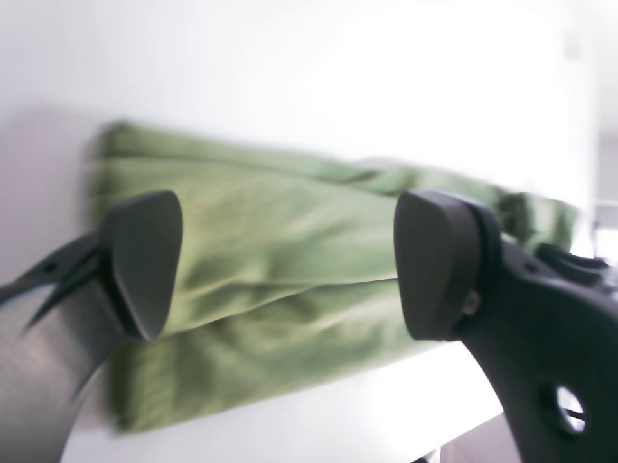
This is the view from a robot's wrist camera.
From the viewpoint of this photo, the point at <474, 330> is 0.079 m away.
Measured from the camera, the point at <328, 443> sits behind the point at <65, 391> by 0.199 m.
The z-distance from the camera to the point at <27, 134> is 0.135 m.
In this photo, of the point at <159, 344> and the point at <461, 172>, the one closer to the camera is the point at <159, 344>.
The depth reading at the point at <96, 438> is 0.154 m.
